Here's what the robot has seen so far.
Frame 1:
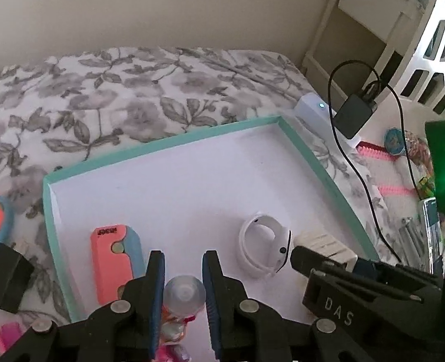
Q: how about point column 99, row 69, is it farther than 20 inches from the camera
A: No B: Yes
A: A
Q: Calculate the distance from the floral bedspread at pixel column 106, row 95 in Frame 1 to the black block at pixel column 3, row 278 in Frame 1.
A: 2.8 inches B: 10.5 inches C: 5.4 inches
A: B
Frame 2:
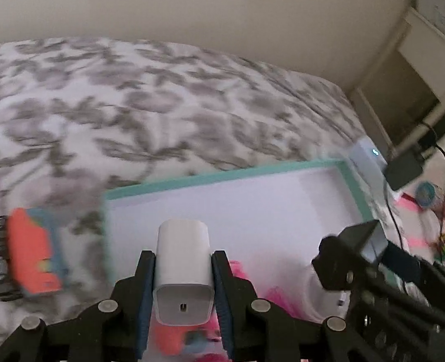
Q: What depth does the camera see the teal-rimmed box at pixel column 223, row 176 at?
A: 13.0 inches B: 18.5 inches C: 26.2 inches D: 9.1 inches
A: D
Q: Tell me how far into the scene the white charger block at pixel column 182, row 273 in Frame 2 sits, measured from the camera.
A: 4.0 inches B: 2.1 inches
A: A
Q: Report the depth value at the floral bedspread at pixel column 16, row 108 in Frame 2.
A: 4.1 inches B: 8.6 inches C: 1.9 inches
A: B
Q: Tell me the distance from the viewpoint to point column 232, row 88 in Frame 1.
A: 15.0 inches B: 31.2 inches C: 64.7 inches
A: A
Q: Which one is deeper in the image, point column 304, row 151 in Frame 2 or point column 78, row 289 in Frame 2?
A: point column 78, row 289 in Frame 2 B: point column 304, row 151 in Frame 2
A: B
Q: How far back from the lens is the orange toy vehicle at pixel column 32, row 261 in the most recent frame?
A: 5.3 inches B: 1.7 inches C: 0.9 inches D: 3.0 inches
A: A
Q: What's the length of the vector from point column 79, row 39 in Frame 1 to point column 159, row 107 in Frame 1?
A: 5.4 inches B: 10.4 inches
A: B
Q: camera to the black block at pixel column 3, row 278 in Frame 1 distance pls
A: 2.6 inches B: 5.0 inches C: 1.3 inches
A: B
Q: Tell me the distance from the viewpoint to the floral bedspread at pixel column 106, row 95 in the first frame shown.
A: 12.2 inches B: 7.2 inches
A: A
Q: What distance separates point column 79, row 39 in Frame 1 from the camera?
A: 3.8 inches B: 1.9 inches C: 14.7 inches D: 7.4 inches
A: C
